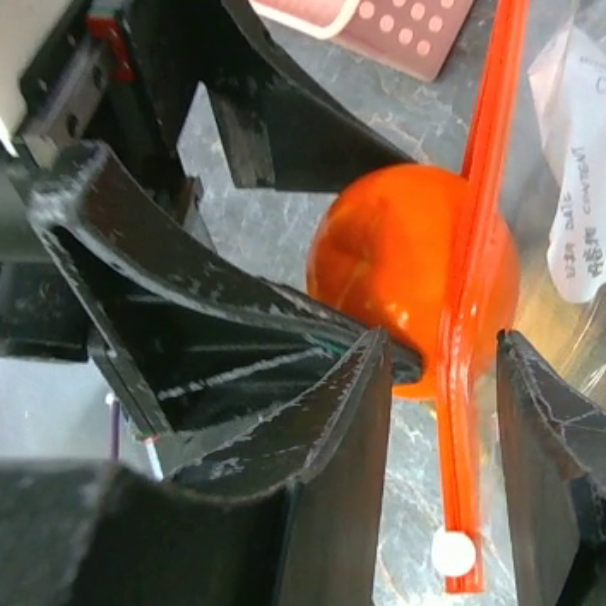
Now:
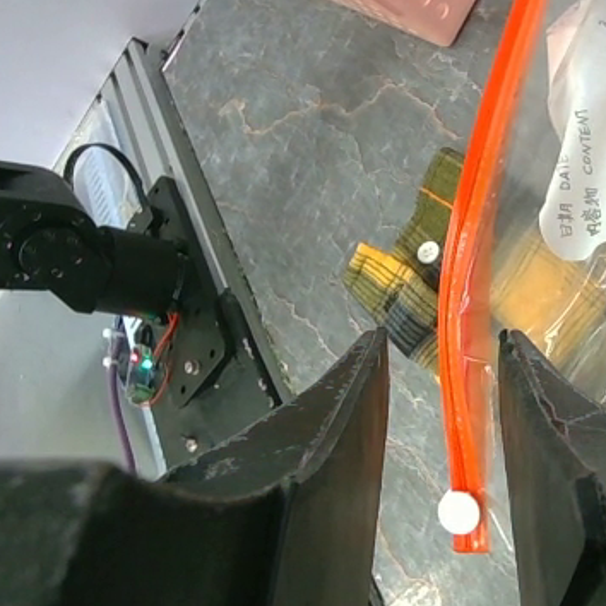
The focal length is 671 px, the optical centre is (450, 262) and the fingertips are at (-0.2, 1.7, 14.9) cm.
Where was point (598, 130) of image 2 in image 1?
[595, 169]
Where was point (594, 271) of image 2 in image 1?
[596, 313]
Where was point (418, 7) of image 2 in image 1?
[400, 45]
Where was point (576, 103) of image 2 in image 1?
[571, 140]
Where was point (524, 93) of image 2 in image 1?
[511, 125]
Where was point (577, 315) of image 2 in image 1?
[581, 360]
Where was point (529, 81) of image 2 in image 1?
[515, 114]
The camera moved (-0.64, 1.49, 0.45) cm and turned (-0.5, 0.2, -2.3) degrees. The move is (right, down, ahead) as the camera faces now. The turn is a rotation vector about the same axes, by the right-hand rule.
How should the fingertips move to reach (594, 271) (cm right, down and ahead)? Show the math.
In image 1: (596, 313)
Lens distortion: small
With the camera's turn undone = (596, 313) rotated by (0.5, -0.2, 2.3) degrees = (591, 313)
Disparity in y = 313 − 271 = 42 px
Pixels from centre = 313 − 262 = 51 px
Depth = (focal length × move down − pixels from centre × move ahead) ÷ disparity = (671 × 1.49 − 51 × 0.45) ÷ 42 = (999.79 − 22.95) ÷ 42 = 976.84 ÷ 42 = 23.3 cm
Right of the camera = (x − centre x) × depth ÷ focal length = (594 − 450) × 23.3 ÷ 671 = 5.0 cm
Down from the camera = (y − centre y) × depth ÷ focal length = (271 − 262) × 23.3 ÷ 671 = 0.3 cm
From the fingertips = (right, down, depth) − fingertips = (5.0, 0.3, 23.3) − (-0.2, 1.7, 14.9) = (5.2, -1.4, 8.4) cm
Between the fingers? no
